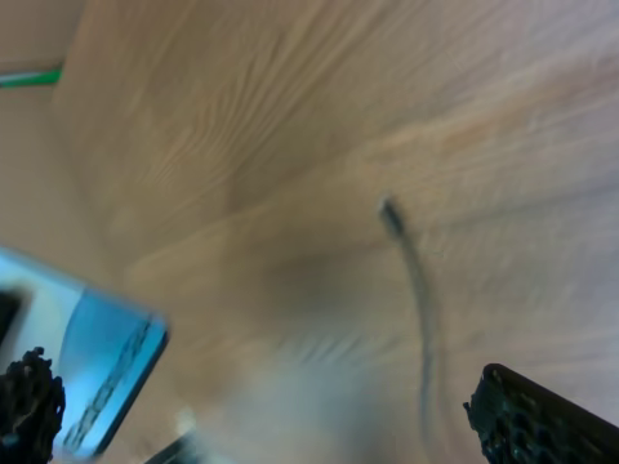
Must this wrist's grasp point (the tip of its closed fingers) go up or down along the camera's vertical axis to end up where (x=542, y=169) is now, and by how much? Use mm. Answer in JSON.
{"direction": "up", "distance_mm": 71}

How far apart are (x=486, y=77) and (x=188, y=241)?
44.3 cm

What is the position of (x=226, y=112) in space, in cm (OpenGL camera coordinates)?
(-8.8, 12.6, -43.6)

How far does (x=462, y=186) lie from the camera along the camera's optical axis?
29.1 centimetres

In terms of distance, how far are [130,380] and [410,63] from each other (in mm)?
258

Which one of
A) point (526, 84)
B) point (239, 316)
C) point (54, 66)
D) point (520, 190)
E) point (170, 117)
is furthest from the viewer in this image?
point (54, 66)

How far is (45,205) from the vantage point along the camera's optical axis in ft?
2.606

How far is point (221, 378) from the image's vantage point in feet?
2.159

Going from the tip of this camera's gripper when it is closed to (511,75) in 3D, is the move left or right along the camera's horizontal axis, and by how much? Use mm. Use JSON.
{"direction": "right", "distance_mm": 124}

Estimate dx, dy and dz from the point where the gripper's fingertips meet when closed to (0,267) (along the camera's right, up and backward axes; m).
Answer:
(-0.166, 0.014, -0.126)

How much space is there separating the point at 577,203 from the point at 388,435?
29.1 cm

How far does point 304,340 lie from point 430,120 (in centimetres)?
28.1

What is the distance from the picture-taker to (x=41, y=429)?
80 millimetres

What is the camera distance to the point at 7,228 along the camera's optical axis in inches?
29.26

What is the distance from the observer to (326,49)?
32.7cm

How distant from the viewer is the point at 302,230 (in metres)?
0.414

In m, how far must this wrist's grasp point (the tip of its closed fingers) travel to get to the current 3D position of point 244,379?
0.549

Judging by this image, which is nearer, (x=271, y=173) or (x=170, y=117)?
(x=271, y=173)

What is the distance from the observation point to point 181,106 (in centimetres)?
49.0

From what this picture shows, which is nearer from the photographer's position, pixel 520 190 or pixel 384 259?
pixel 520 190

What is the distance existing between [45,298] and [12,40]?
64.3cm

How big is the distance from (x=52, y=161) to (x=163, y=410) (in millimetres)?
568

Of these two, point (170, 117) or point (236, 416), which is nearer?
point (170, 117)

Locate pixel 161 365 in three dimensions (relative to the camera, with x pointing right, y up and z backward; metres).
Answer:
(-0.307, -0.277, -0.846)

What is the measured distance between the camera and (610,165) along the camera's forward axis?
0.765ft

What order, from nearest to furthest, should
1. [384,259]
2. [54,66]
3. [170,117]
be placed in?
[384,259] → [170,117] → [54,66]

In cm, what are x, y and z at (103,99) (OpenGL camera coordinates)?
(-32.5, 20.9, -63.3)
